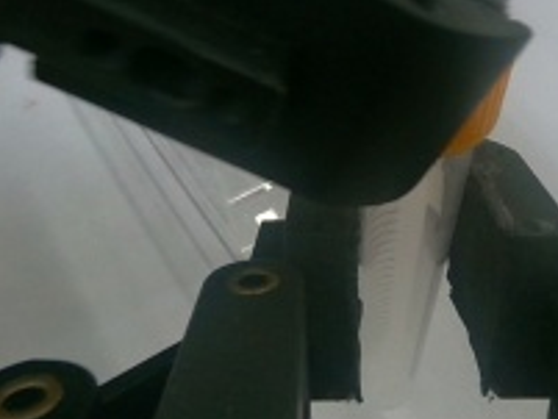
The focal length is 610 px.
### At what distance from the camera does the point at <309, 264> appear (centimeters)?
7.8cm

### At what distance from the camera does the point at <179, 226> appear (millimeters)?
220mm

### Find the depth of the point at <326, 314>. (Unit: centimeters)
7.9cm

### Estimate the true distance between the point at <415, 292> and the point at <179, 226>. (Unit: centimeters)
14.0cm

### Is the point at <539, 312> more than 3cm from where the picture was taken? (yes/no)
yes

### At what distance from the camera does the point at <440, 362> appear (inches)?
7.1in

